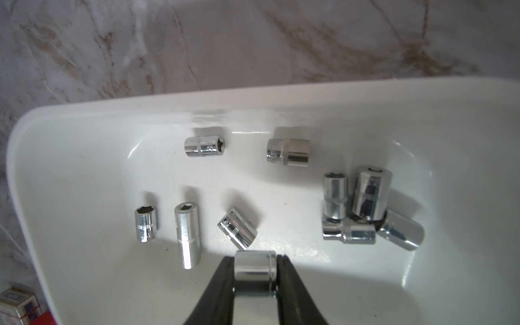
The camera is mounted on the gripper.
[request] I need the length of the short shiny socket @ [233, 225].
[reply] 1.1 inches
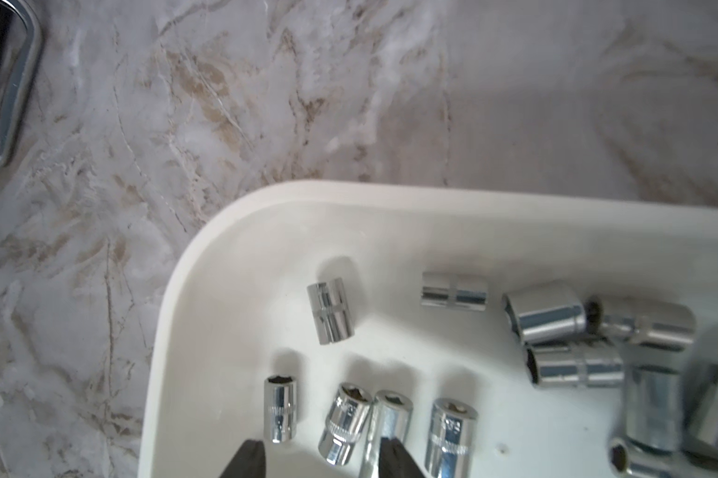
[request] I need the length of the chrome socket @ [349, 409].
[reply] 1.4 inches
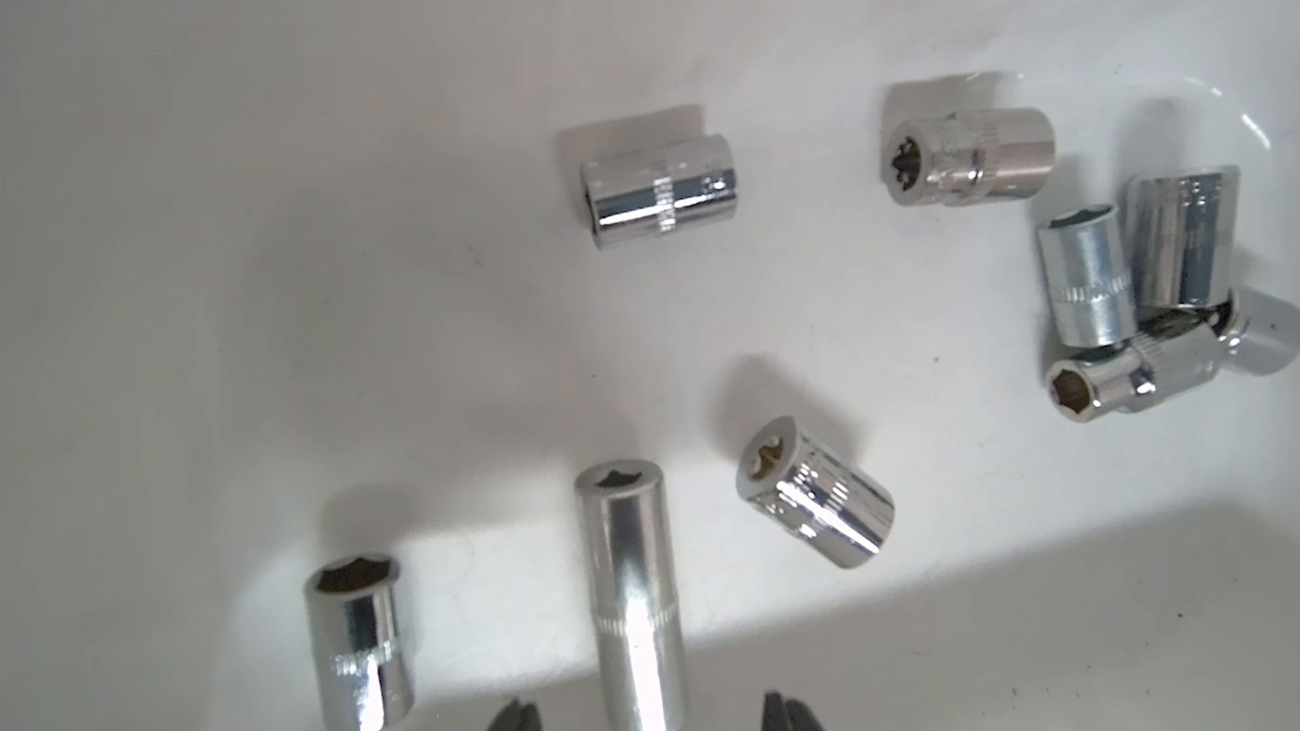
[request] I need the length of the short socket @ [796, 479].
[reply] 1.2 inches
